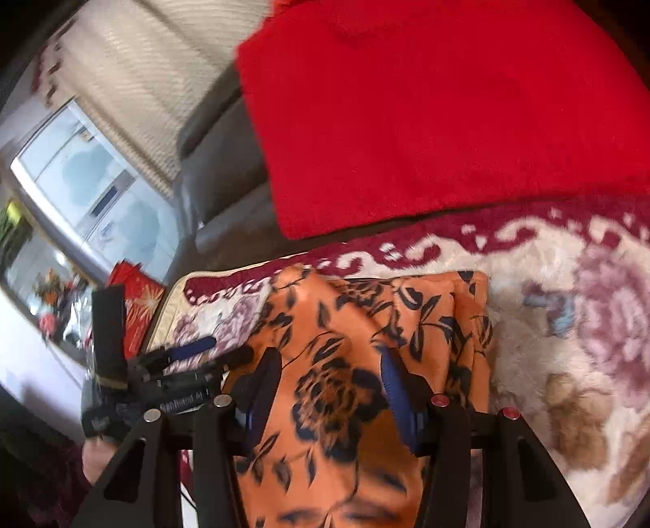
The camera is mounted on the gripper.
spatial distance the surface at 186,316 to the red packet @ 137,301: 20.2 centimetres
the surface at 222,275 depth from viewpoint: 63.7 centimetres
estimated depth of the red packet @ 137,301: 62.7 centimetres
depth reading for the surface at 186,316: 63.9 centimetres
the surface at 307,286 distance to camera: 25.0 centimetres
lens-to-surface at 148,188 distance: 91.7 centimetres
the surface at 503,199 depth (from camera): 24.0 centimetres
